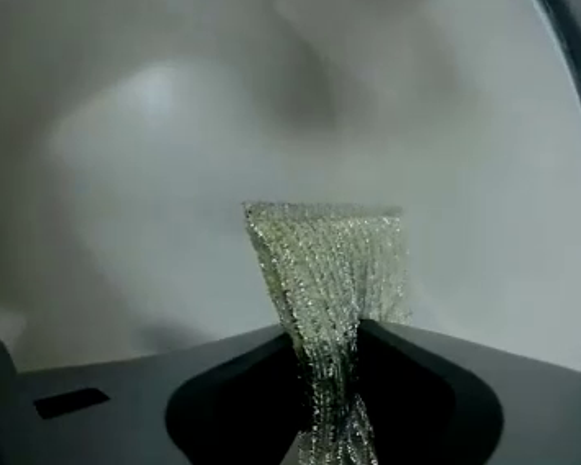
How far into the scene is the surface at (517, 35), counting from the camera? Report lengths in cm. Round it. around 8cm
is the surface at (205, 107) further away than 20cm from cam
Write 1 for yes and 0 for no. 0
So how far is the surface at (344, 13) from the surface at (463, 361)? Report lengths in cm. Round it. around 15cm
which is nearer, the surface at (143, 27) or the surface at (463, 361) the surface at (463, 361)
